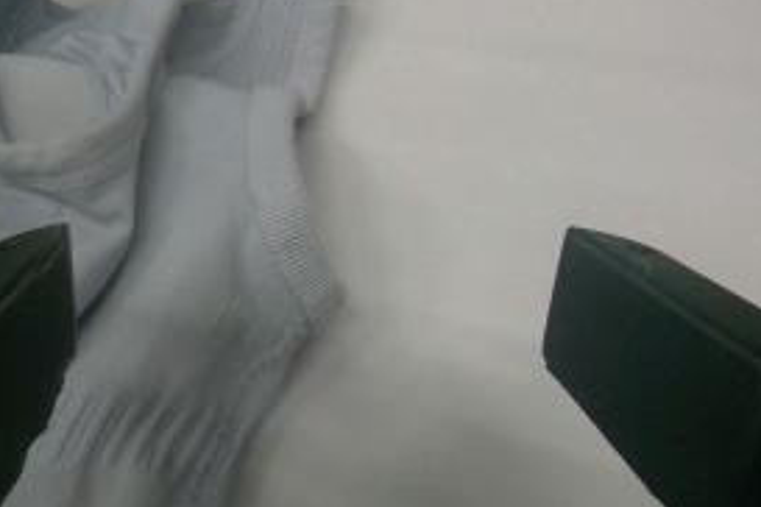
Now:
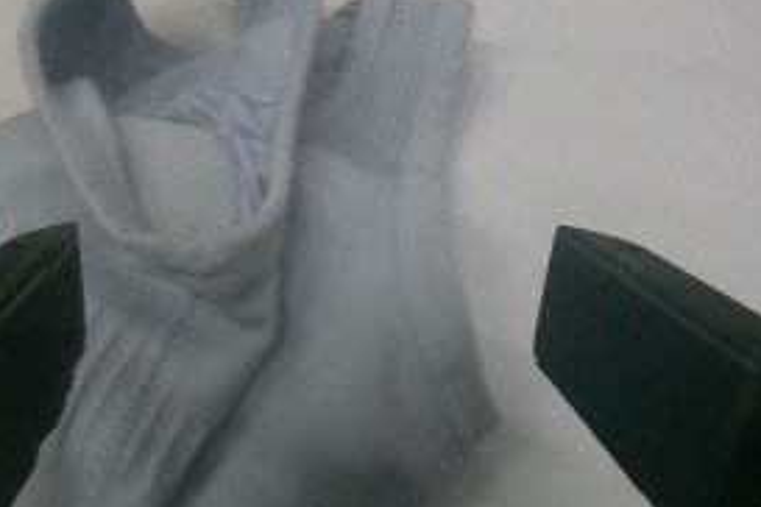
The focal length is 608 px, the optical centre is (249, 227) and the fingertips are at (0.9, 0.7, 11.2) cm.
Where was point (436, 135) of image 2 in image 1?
[314, 69]
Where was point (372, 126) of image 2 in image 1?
[255, 66]
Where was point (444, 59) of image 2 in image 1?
[320, 1]
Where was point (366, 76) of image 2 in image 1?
[251, 23]
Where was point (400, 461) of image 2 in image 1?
[247, 328]
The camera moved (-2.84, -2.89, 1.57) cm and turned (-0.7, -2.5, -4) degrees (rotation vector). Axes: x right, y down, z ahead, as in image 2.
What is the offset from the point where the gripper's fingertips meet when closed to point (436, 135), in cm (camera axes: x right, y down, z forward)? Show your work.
Match in image 1: (314, 69)
Lens distortion: small
Without the rotation = (314, 69) rotated by (0.7, 2.5, 4) degrees = (352, 66)
Parallax in x = 352 - 436 = -84 px
Pixels from centre = 352 - 249 = 103 px
Depth = (focal length · move right - pixels from centre · move ahead) / parallax = (608 · (-2.84) - 103 · 1.57) / (-84) = (-1726.72 - 161.71) / (-84) = -1888.43 / (-84) = 22.5 cm
Right of the camera = (x - centre x) · depth / focal length = (436 - 249) · 22.5 / 608 = 6.9 cm
Down from the camera = (y - centre y) · depth / focal length = (135 - 227) · 22.5 / 608 = -3.4 cm
From the fingertips = (right, down, depth) - fingertips = (6.9, -3.4, 22.5) - (0.9, 0.7, 11.2) = (6.0, -4.1, 11.3) cm
Is that point where the fingertips would close? no
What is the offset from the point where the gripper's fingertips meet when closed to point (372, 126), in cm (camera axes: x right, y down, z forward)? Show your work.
Match in image 1: (255, 66)
Lens distortion: small
Without the rotation = (255, 66) rotated by (0.7, 2.5, 4) degrees = (293, 59)
Parallax in x = 293 - 372 = -79 px
Pixels from centre = 293 - 249 = 44 px
Depth = (focal length · move right - pixels from centre · move ahead) / parallax = (608 · (-2.84) - 44 · 1.57) / (-79) = (-1726.72 - 69.08) / (-79) = -1795.8 / (-79) = 22.7 cm
Right of the camera = (x - centre x) · depth / focal length = (372 - 249) · 22.7 / 608 = 4.6 cm
Down from the camera = (y - centre y) · depth / focal length = (126 - 227) · 22.7 / 608 = -3.8 cm
From the fingertips = (right, down, depth) - fingertips = (4.6, -3.8, 22.7) - (0.9, 0.7, 11.2) = (3.7, -4.5, 11.5) cm
Is that point where the fingertips would close? no
